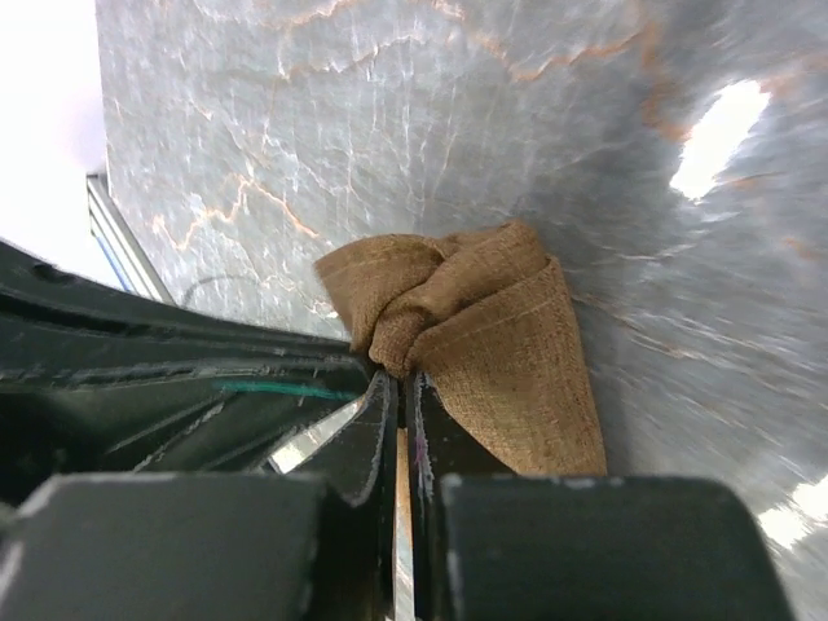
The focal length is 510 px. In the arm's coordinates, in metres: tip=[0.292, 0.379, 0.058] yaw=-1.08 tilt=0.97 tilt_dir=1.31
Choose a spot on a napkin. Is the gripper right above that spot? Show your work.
Napkin: at (511, 343)
Going straight down, the gripper lands at: (495, 348)
Error right in the picture ≈ 0.024 m
Error up in the picture ≈ 0.013 m
Picture right, in the arm's axes = (cos(yaw), sin(yaw)) = (cos(-1.08), sin(-1.08)) = (0.471, -0.882)
Picture up, in the arm's axes = (-sin(yaw), cos(yaw)) = (0.882, 0.471)
Move = error right × picture right + error up × picture up = 0.024 × (0.471, -0.882) + 0.013 × (0.882, 0.471) = (0.023, -0.015) m
Target = tip + move = (0.292, 0.379) + (0.023, -0.015) = (0.315, 0.364) m
Length of the move = √(0.023² + (-0.015)²) = 0.027 m
Lined up (within 0.02 m)? 0.027 ≥ 0.02, so no
